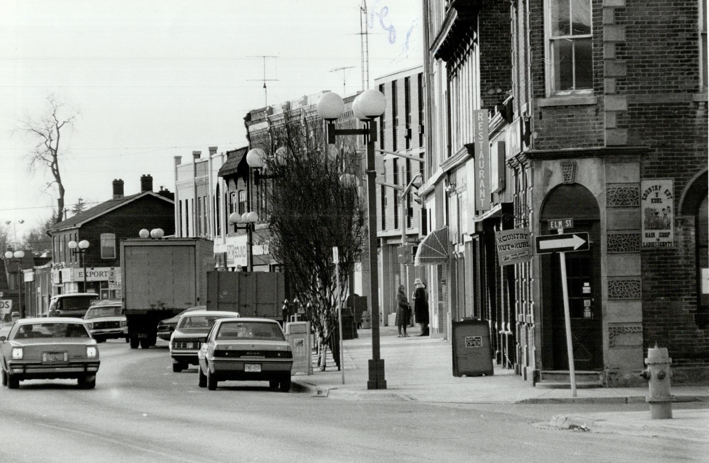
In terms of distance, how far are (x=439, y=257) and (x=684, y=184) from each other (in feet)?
57.6

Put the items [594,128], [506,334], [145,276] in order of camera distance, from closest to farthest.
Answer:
[594,128]
[506,334]
[145,276]

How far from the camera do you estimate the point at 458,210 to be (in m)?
36.0

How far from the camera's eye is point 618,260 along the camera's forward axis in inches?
852

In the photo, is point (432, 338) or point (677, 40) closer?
point (677, 40)

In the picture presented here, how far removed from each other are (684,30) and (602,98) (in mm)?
1893

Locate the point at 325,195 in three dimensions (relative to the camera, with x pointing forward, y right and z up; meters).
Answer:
(34.47, -0.80, 0.98)

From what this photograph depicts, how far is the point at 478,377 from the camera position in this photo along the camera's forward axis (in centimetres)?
2448

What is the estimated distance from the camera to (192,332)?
3061 centimetres

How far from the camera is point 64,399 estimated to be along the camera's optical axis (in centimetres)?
2180

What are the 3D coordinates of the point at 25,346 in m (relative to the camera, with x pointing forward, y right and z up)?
(24.03, -6.30, -2.19)

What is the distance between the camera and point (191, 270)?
4359cm

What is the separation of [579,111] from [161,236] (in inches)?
1551

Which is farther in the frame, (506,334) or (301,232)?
(301,232)

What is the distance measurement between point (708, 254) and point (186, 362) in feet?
46.8

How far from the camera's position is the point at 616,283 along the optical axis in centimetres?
2159

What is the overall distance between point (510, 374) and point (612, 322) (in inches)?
153

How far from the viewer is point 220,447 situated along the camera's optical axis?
45.0 feet

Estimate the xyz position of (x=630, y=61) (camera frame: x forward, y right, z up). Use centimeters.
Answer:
(2192, 482, 295)

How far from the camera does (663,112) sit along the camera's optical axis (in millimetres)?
22000

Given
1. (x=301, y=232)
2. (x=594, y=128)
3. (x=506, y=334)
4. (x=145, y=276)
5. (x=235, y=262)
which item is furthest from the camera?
(x=235, y=262)

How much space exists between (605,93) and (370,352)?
16.8 metres

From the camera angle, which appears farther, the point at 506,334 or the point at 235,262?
the point at 235,262
